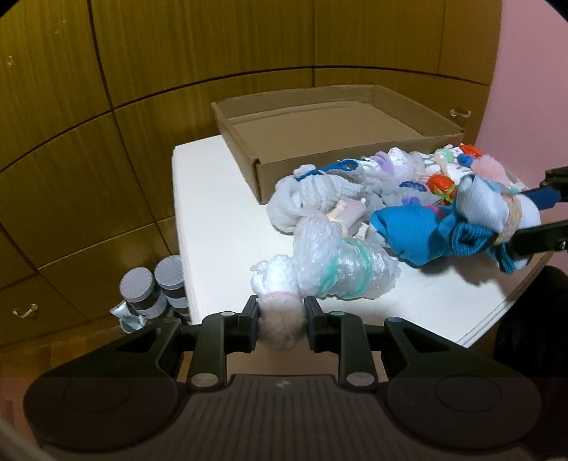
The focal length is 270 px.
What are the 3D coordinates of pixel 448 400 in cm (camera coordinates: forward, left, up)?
(4.1, -3.5, -3.6)

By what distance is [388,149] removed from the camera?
249 mm

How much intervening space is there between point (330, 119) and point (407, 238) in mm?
296

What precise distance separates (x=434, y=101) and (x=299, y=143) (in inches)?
15.57

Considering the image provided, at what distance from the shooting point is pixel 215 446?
0.115 ft

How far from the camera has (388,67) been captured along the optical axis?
400mm

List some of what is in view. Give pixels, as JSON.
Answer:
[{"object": "white table", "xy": [213, 220]}]

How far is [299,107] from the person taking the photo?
41.7 cm

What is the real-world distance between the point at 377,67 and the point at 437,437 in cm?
53.1

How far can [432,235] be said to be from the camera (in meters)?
0.16

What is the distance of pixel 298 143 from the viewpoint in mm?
342

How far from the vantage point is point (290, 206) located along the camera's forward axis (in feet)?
0.66

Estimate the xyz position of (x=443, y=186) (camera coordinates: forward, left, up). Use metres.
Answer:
(0.200, -0.138, 0.045)

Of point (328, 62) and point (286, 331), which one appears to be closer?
point (286, 331)

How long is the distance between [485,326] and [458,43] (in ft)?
1.97

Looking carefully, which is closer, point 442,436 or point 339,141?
point 442,436

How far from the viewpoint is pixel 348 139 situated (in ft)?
1.15

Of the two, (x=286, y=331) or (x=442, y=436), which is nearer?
(x=442, y=436)
